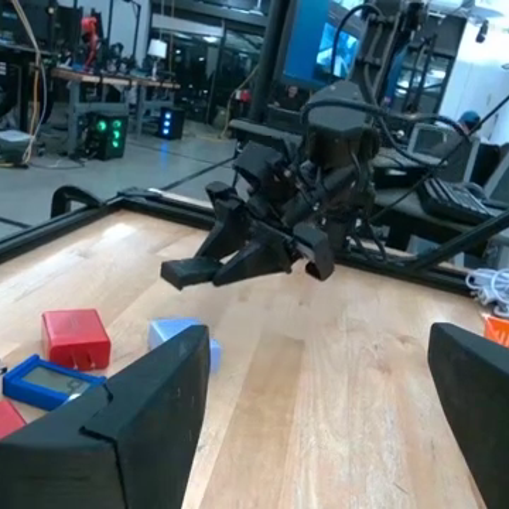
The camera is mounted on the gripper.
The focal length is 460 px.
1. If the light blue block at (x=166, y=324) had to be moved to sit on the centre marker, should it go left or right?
Right.
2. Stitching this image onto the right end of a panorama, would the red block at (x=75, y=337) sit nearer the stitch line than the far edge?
Yes.
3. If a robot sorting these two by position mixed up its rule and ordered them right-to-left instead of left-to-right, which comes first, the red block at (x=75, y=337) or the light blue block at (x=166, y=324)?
The light blue block.
